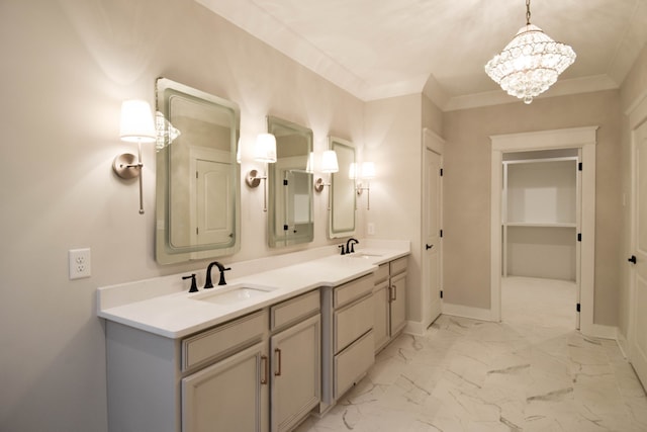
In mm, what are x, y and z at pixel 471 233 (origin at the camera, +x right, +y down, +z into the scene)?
(1790, 208, 4293)

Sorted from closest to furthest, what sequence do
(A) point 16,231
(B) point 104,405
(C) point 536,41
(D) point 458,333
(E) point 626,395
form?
(A) point 16,231
(B) point 104,405
(C) point 536,41
(E) point 626,395
(D) point 458,333

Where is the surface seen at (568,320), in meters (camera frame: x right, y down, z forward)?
(2.92, 1.24, 4.23)

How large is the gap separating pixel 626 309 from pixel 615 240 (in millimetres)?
744

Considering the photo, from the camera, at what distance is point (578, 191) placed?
3.79 meters

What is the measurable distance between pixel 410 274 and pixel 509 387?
140 centimetres

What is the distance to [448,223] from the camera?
4.44 m

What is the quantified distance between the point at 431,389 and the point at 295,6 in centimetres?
287

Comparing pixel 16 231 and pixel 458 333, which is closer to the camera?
pixel 16 231

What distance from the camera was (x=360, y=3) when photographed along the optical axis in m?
2.36

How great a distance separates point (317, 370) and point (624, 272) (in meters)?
3.11

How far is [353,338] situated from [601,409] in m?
1.71

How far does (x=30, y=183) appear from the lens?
4.57 feet

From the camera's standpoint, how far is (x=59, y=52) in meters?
1.47

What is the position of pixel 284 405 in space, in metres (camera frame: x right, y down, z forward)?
(-0.21, 1.02, 1.91)

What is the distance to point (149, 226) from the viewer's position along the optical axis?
1.81m

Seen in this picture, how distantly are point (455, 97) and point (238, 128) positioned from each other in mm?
3079

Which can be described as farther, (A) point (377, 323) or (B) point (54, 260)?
(A) point (377, 323)

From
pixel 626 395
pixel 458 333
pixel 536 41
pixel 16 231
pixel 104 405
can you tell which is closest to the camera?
pixel 16 231

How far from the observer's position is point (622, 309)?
3449 millimetres

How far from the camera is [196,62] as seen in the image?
207 cm

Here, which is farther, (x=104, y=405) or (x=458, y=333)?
(x=458, y=333)

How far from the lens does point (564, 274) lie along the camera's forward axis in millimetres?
6379
